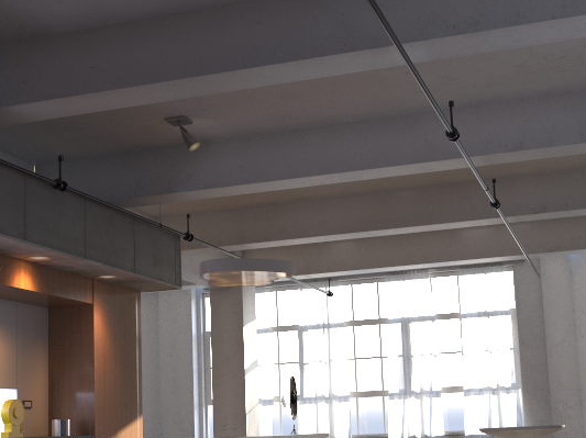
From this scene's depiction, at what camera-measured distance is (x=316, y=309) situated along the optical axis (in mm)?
18228

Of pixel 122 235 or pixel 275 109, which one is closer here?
pixel 275 109

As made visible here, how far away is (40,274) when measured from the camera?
9546 mm

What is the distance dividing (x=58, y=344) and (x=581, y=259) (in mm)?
9905

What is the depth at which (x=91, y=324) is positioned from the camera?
10.4 meters

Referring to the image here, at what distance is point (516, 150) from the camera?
29.6ft

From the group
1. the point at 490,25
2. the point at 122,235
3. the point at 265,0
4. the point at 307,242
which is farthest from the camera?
the point at 307,242

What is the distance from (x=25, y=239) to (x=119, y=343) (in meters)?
2.66

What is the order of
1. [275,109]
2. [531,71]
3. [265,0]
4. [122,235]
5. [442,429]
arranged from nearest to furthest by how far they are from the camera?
[265,0] < [531,71] < [275,109] < [122,235] < [442,429]

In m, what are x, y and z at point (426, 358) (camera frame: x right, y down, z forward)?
(2.40, 2.52, 17.39)

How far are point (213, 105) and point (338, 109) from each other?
45.8 inches

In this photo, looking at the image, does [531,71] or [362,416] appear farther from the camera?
[362,416]

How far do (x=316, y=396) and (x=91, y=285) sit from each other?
820cm

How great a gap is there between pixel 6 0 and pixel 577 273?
1245 centimetres

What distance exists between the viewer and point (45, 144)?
32.7ft

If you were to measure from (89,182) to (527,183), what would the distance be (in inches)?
204

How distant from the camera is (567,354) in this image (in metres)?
16.5

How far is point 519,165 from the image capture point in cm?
1141

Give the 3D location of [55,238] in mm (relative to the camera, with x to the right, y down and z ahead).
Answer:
(-2171, 186, 8966)

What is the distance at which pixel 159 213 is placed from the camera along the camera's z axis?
13152 millimetres

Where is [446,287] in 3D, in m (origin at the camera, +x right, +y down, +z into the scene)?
(2.81, 1.24, 17.64)

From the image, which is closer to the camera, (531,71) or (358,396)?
(531,71)

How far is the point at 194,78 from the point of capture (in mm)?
6917
